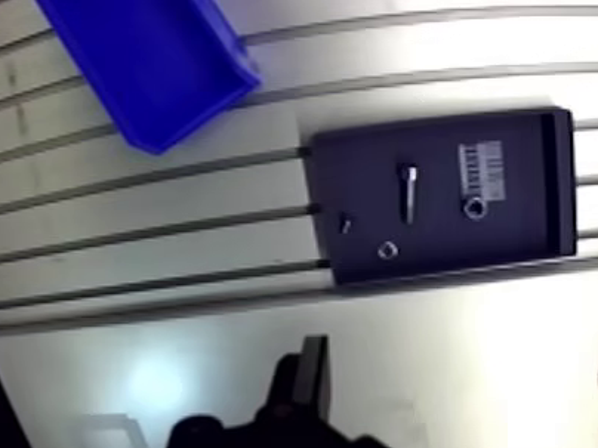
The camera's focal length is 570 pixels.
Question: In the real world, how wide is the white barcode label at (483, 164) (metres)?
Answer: 0.04

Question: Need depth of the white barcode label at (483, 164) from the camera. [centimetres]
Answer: 46

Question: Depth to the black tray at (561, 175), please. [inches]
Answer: 17

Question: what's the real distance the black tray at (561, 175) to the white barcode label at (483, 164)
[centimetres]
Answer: 7

